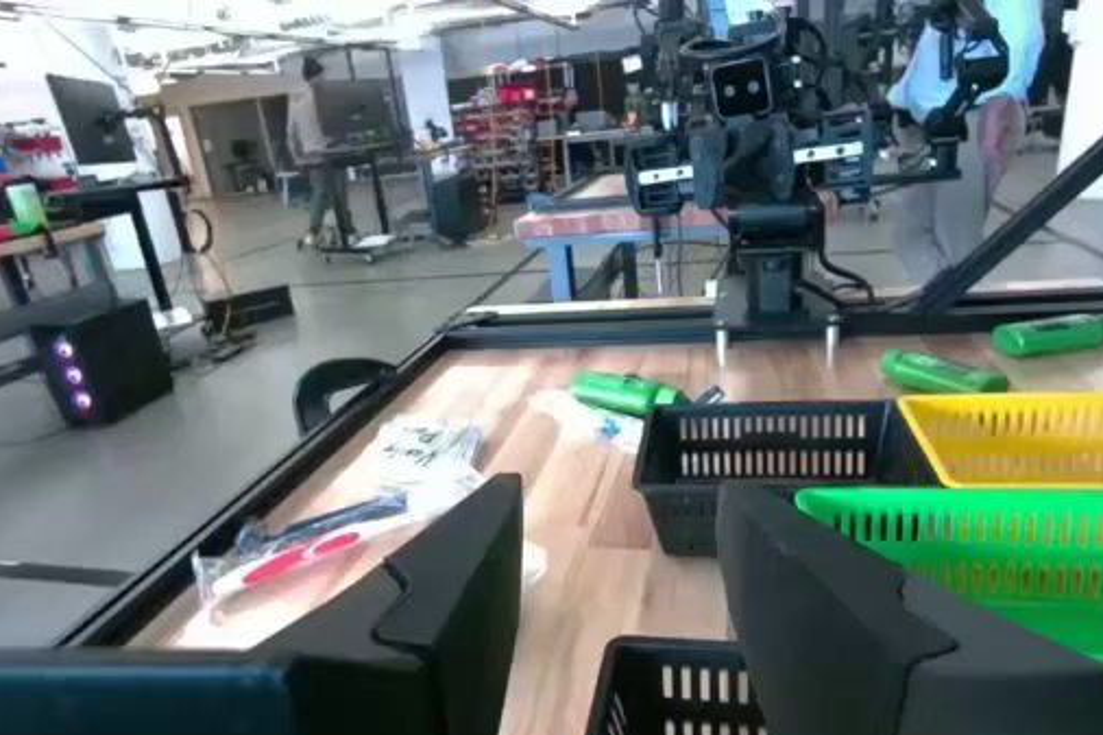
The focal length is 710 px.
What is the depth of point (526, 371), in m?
0.709
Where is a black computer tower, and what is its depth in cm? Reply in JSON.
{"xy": [105, 360], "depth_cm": 295.1}
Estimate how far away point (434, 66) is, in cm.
432.3
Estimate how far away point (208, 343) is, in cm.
365.5
